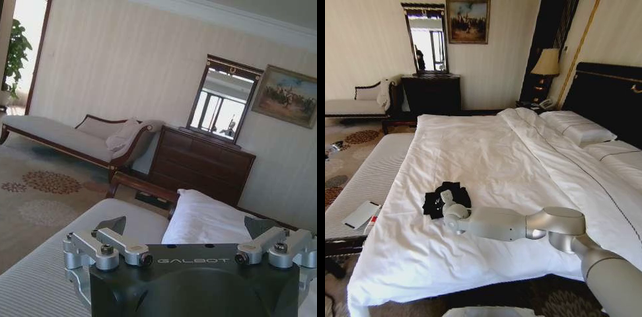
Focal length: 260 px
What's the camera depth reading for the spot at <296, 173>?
Looking through the camera, the spot at <296, 173> is about 3.34 m away.

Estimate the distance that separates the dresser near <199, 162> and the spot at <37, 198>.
The segment joining the dresser near <199, 162> and the spot at <37, 198> has a length of 1.78 m.

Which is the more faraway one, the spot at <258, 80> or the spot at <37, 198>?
Between the spot at <258, 80> and the spot at <37, 198>, the more distant from the lens is the spot at <258, 80>.

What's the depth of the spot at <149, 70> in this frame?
The camera sees the spot at <149, 70> at a depth of 3.55 m.

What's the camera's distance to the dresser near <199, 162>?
The depth of the dresser near <199, 162> is 3.12 m.

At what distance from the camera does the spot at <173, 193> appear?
The range from the camera to the spot at <173, 193> is 1.70 m.

